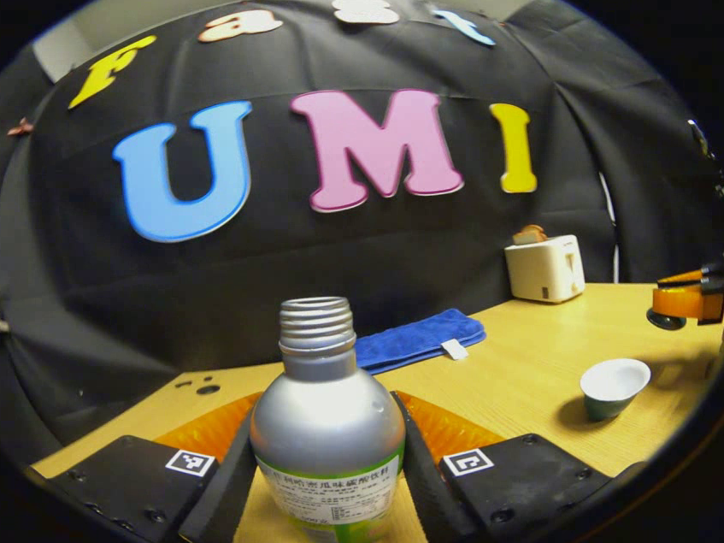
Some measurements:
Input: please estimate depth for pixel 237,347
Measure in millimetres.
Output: 488 millimetres
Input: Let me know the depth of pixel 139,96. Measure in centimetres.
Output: 31.0 centimetres
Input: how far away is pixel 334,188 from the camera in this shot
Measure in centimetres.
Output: 46.1 centimetres
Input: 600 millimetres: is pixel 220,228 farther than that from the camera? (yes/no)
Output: no
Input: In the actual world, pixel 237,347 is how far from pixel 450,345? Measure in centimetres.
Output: 40.1 centimetres
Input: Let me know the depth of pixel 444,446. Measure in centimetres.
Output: 7.6 centimetres
